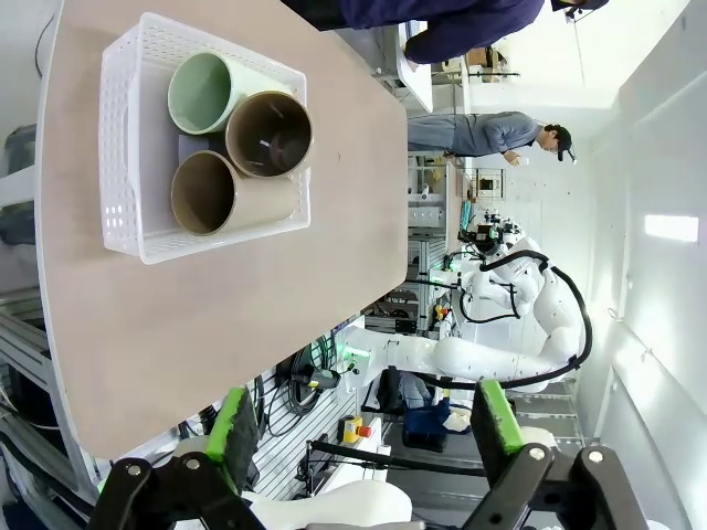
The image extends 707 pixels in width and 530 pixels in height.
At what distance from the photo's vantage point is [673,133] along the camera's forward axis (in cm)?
191.4

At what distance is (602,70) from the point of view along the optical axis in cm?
317.8

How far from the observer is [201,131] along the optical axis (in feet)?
1.181

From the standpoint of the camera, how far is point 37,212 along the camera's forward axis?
25.5 centimetres

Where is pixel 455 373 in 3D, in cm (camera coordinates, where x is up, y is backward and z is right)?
(-28.7, -106.5, 28.5)

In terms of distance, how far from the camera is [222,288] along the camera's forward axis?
0.490m

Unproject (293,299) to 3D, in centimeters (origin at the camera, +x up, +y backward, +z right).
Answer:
(-4.8, -65.6, -9.9)

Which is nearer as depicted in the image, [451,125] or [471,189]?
[451,125]

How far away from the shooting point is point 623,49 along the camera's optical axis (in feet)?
9.596

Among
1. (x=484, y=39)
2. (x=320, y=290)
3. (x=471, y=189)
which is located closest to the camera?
(x=320, y=290)

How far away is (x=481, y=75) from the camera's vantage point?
362.8 cm

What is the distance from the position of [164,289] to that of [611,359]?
346.7cm

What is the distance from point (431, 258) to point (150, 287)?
2.391m

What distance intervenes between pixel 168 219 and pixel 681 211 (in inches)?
106.96

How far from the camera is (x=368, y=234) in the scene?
96.7cm

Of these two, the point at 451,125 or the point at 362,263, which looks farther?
the point at 451,125

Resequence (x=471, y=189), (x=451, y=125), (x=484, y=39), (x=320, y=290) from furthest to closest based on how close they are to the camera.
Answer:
(x=471, y=189), (x=451, y=125), (x=484, y=39), (x=320, y=290)

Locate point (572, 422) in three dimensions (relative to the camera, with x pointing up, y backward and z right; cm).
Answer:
(-149.1, -333.0, 215.5)

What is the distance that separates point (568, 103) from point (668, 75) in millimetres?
1366

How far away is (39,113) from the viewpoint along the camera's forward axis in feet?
0.794

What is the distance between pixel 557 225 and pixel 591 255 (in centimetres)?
56.3

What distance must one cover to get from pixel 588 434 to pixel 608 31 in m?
3.966

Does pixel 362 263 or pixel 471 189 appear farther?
pixel 471 189
